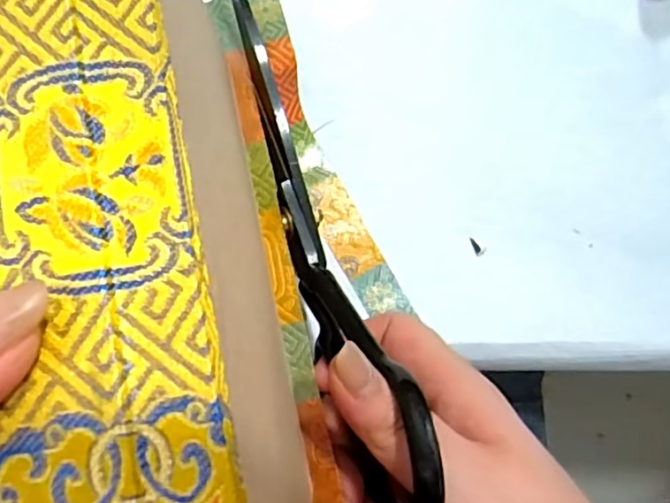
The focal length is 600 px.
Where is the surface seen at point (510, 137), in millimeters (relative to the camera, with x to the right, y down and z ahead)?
(86, -57, 304)

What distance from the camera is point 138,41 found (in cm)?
11.0

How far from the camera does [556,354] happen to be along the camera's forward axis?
30.0 centimetres

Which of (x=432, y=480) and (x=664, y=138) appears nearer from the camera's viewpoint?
(x=432, y=480)

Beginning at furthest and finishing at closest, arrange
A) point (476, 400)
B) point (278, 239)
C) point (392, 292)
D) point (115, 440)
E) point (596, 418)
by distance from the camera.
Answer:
point (596, 418)
point (392, 292)
point (278, 239)
point (476, 400)
point (115, 440)

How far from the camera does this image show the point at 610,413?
3.443 feet

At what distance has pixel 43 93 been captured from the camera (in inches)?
4.20

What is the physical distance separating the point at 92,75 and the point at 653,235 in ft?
0.948

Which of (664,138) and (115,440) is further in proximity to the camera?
(664,138)

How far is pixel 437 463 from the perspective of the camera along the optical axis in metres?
0.184

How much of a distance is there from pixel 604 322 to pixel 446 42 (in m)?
0.160

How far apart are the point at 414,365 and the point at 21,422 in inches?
6.31

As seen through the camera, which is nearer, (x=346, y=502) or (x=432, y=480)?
(x=432, y=480)

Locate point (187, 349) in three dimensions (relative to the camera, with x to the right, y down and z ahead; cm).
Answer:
(-2.5, 1.7, 10.1)

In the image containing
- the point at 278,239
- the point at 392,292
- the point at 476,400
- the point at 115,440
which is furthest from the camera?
the point at 392,292

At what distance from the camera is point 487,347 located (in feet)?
0.964

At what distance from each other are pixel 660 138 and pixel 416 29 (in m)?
0.134

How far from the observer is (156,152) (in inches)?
4.18

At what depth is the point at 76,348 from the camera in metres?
0.099

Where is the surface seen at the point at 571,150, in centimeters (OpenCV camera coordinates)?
(11.5, -5.0, 30.2)

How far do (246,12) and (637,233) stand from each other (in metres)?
0.217

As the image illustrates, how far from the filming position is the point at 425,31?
1.011ft

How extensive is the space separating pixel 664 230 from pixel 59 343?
0.990 feet
